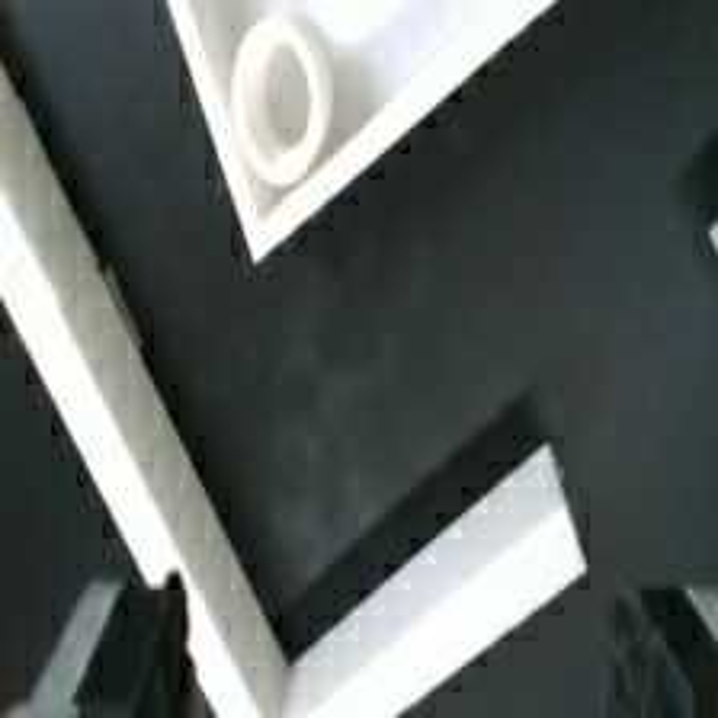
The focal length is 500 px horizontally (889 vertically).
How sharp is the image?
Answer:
Slightly blurry, with blocky compression marks
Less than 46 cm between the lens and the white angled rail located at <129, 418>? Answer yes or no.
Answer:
yes
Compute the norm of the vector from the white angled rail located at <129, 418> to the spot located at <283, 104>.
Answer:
about 10.4 cm
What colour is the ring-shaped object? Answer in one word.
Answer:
White
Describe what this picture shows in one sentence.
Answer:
A dark surface seen from above holds a white L-shaped barrier and a white tray with a ring in its corner, with parts of a gripper at the bottom edge.
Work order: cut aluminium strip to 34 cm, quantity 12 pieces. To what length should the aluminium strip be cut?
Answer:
The aluminium strip should be cut to 34 cm.
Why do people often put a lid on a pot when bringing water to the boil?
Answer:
A lid traps heat and steam, so the water boils faster.
